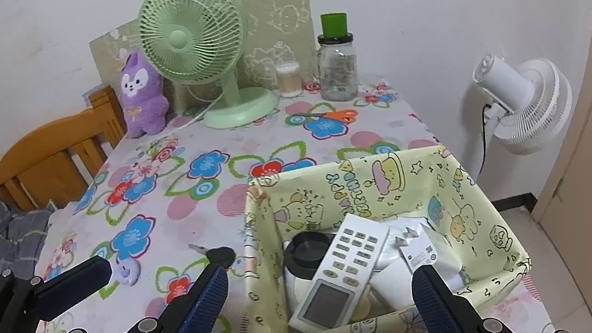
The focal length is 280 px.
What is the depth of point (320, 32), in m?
0.587
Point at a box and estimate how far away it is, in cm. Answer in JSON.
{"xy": [425, 181], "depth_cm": 27.7}
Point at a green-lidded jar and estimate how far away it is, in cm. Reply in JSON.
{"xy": [337, 53], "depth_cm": 50.0}
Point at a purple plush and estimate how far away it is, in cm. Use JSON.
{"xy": [144, 104], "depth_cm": 53.3}
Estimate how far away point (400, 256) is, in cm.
25.0
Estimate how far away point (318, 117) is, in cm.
52.4
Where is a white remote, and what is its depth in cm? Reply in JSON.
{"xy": [342, 275], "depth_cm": 22.8}
